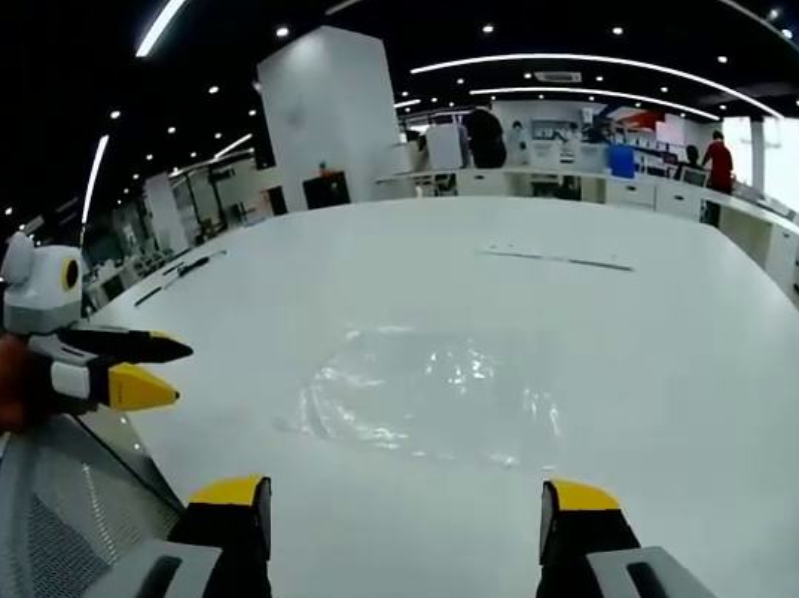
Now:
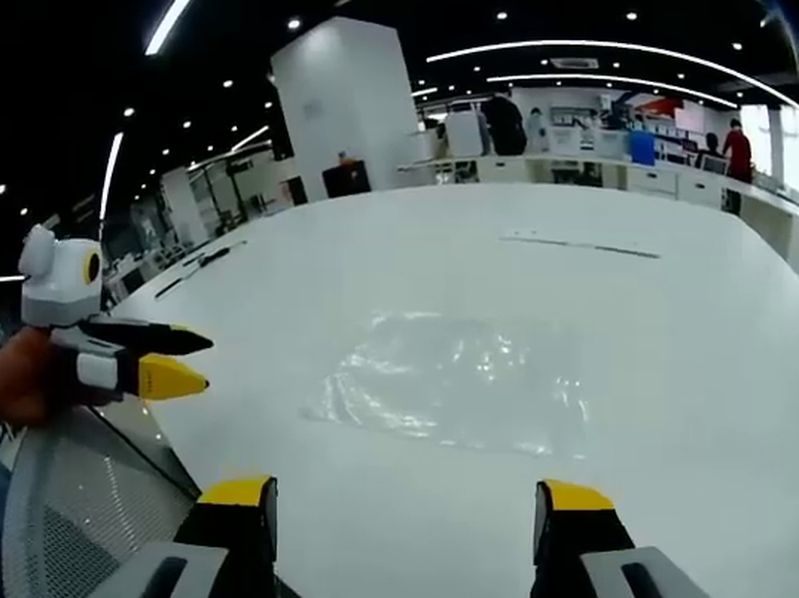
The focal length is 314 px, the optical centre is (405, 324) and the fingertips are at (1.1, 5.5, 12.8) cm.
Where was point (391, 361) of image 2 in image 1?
[364, 375]
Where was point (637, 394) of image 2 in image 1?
[611, 406]
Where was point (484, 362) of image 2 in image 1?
[456, 375]
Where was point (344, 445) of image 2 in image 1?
[318, 456]
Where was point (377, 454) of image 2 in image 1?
[350, 466]
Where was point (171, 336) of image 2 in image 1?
[150, 344]
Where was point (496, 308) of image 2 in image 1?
[471, 322]
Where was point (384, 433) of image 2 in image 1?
[357, 445]
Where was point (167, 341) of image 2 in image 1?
[145, 349]
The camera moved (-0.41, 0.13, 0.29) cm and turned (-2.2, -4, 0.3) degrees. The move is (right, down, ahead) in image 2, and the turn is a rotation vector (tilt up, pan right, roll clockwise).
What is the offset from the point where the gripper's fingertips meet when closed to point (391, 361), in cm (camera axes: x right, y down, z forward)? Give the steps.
Match in image 1: (364, 375)
Lens distortion: small
Corrected for the turn = (364, 375) rotated by (2.2, 4, -0.3) degrees = (387, 363)
Disparity in x = 387 - 391 = -4 px, too small to triangulate
Depth ~ 31.7 cm
Right of the camera = (x - centre x) * depth / focal length = (391 - 405) * 31.7 / 314 = -1.4 cm
Down from the camera = (y - centre y) * depth / focal length = (361 - 324) * 31.7 / 314 = 3.7 cm
From the fingertips = (right, down, depth) - fingertips = (-1.4, 3.7, 31.7) - (1.1, 5.5, 12.8) = (-2.5, -1.8, 18.9) cm
If I closed now, would that point be between the fingertips? no
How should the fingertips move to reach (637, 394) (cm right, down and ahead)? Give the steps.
Match in image 1: (611, 406)
Lens distortion: too large to triangulate
Depth ~ 20.9 cm
Right of the camera ~ 19.8 cm
Down from the camera ~ 6.0 cm
From the fingertips = (right, down, depth) - fingertips = (19.8, 6.0, 20.9) - (1.1, 5.5, 12.8) = (18.7, 0.5, 8.1) cm
If I closed now, would that point be between the fingertips? no
